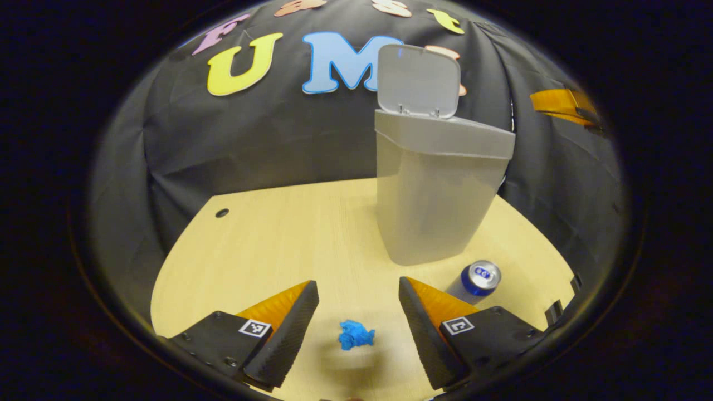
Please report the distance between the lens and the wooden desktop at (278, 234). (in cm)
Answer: approximately 40 cm
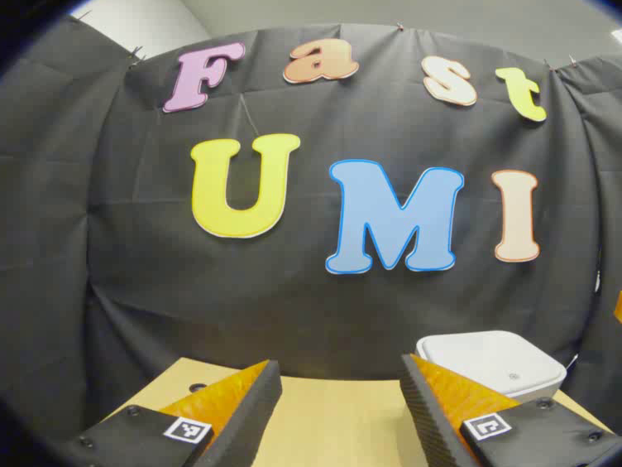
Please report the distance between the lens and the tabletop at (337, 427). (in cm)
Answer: approximately 45 cm
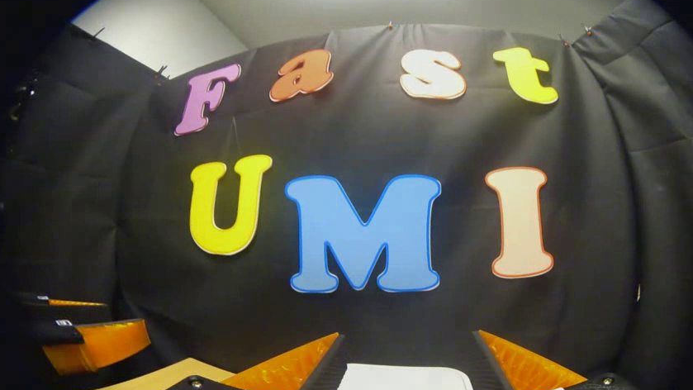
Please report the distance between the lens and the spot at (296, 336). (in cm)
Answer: approximately 56 cm
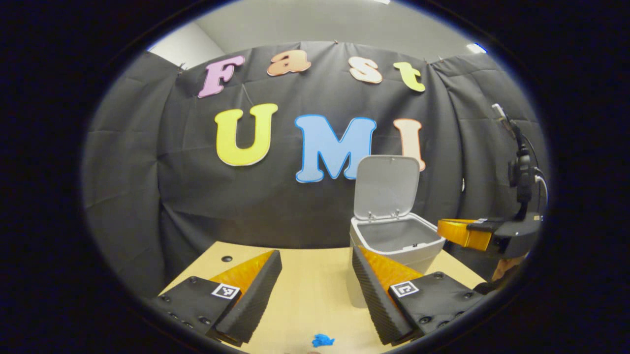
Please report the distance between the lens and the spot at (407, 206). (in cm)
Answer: approximately 44 cm
